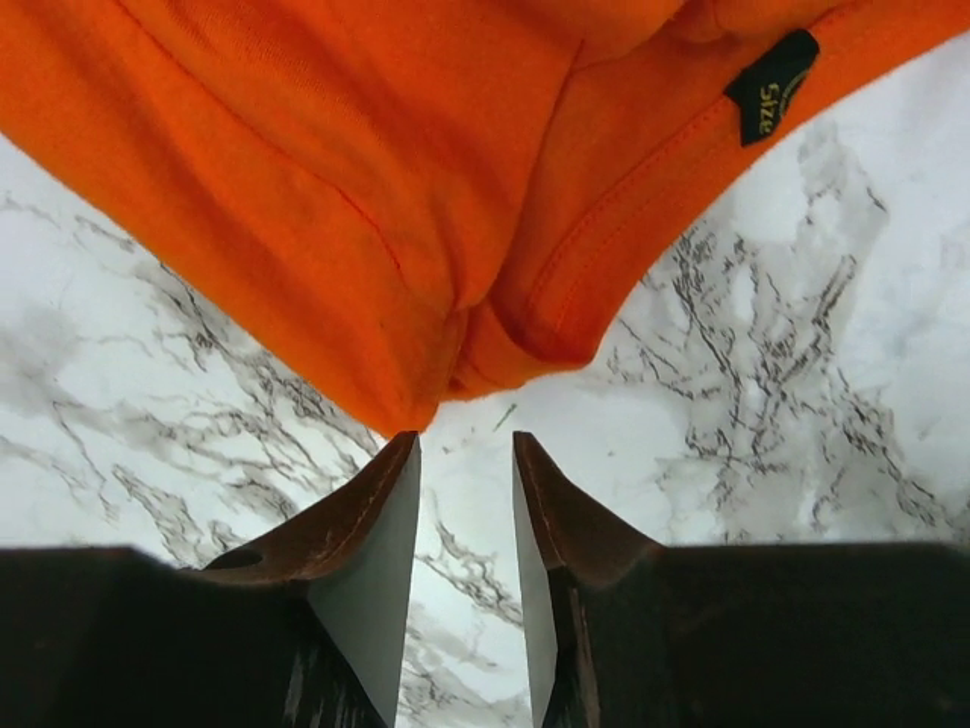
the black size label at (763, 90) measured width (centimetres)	1.1
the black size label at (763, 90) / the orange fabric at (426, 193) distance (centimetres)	7.2
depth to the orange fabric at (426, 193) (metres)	0.128
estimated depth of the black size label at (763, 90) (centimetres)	11.9
